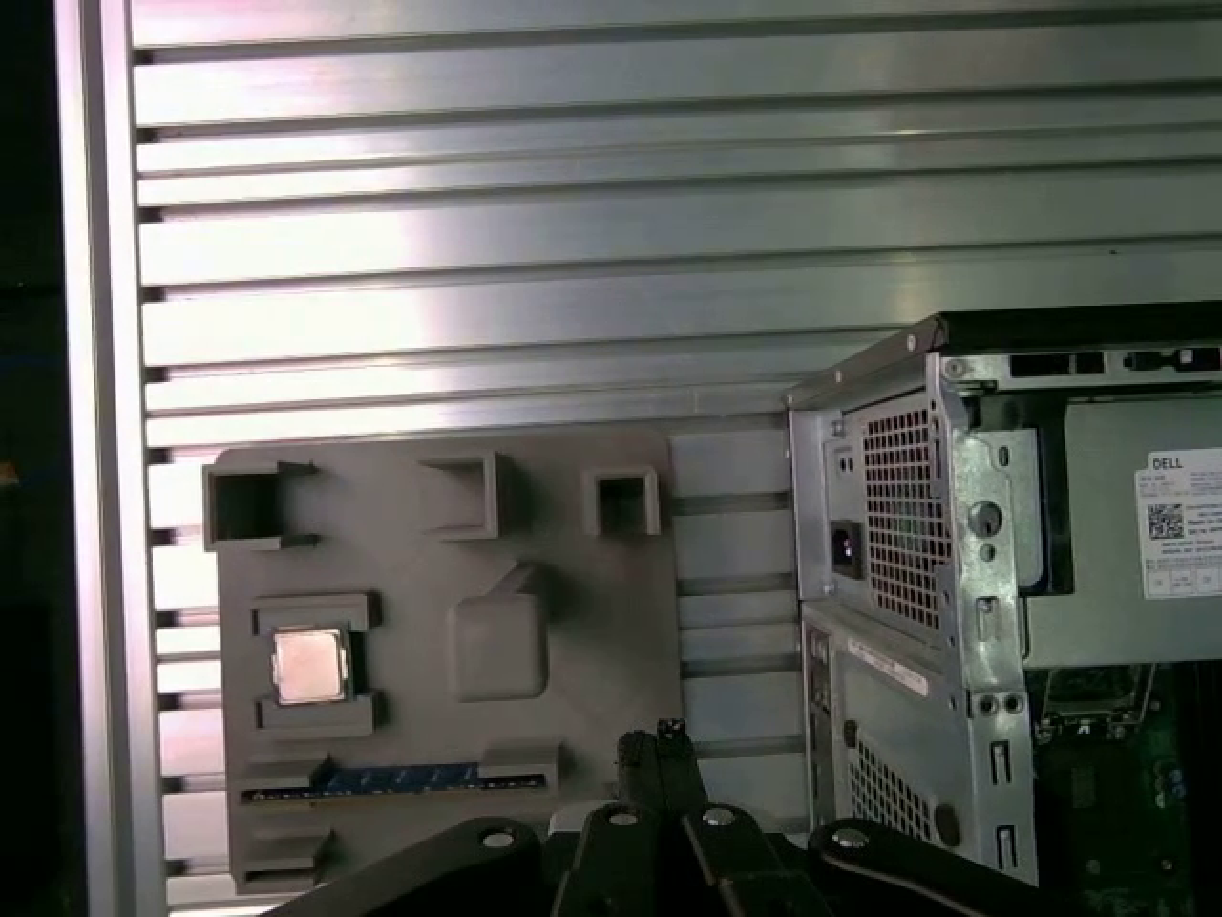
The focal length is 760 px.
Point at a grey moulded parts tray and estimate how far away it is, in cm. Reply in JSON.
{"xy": [451, 621], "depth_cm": 22.3}
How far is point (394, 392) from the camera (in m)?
0.369
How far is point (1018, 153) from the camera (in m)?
0.382
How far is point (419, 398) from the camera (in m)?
0.370
